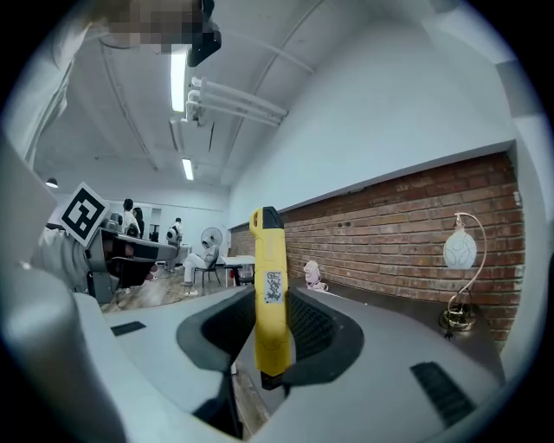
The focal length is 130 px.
<question>the depth at the utility knife seen at [268, 294]?</question>
<answer>10cm from the camera.</answer>
<question>What's the distance from my viewpoint to the spot at pixel [279, 341]?</question>
<answer>Around 9cm.</answer>
<question>how far is it the spot at pixel [248, 124] to the utility knife seen at [268, 294]</question>
<answer>Estimated: 275cm.</answer>
<question>camera-to-spot at pixel [317, 111] minus camera-to-spot at pixel [338, 150]?</question>
<answer>Just about 19cm.</answer>
<question>How far does the spot at pixel [239, 153] lie from the point of view of this shot?</question>
<answer>Looks like 294cm.</answer>
<question>Tell me the distance from the viewpoint to the spot at pixel [273, 112].</question>
<answer>155cm.</answer>
<question>Any idea how far the spot at pixel [338, 150] is from the spot at pixel [273, 112]?</question>
<answer>They're about 137cm apart.</answer>
